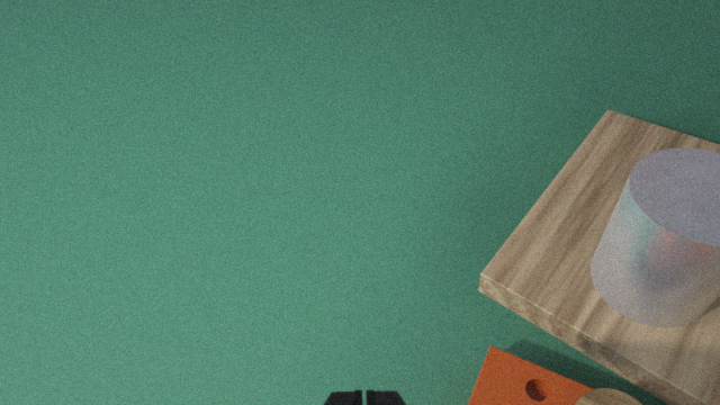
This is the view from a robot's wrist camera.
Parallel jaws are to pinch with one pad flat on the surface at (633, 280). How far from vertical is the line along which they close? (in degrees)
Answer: 90
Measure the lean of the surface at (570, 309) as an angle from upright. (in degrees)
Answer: 90
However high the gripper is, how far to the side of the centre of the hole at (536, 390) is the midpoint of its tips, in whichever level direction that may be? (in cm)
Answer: 6.7
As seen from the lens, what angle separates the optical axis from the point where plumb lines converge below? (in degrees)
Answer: 42
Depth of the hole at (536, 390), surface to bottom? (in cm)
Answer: 0.6
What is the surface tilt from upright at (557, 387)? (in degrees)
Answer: 90
